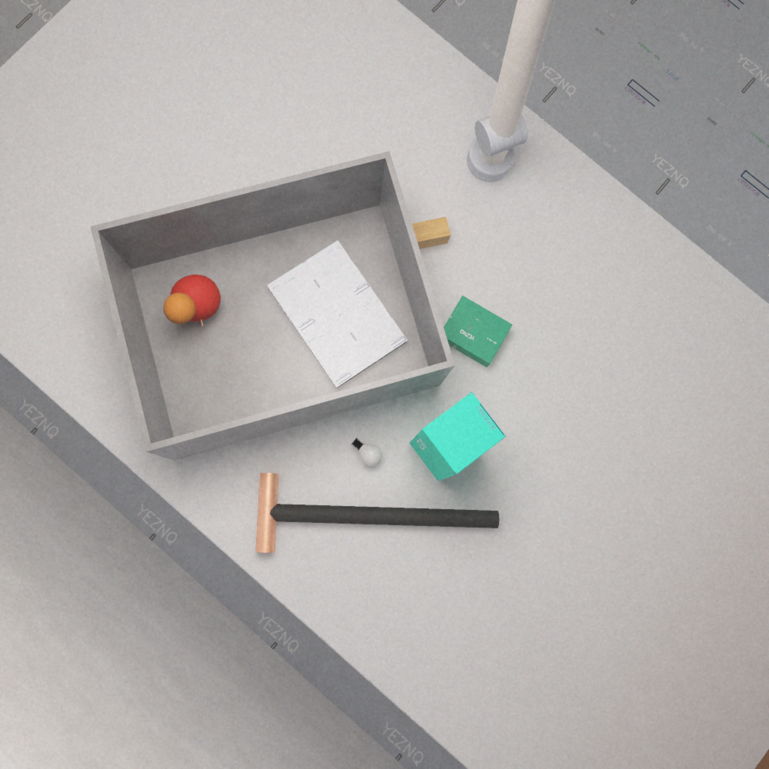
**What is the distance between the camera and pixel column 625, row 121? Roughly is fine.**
The estimated depth of pixel column 625, row 121 from the camera is 7ft.

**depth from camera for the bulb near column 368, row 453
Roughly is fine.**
The distance from the camera to the bulb near column 368, row 453 is 4ft.

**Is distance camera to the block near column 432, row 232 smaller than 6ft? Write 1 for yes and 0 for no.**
1

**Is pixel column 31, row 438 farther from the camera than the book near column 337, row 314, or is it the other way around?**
Seen from the camera, of pixel column 31, row 438 and the book near column 337, row 314 the further one is pixel column 31, row 438.

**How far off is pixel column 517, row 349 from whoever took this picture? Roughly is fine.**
The camera sees pixel column 517, row 349 at a depth of 4ft.

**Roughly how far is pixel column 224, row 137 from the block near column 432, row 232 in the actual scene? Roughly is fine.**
In the real scene, pixel column 224, row 137 and the block near column 432, row 232 are separated by 1ft, point to point.

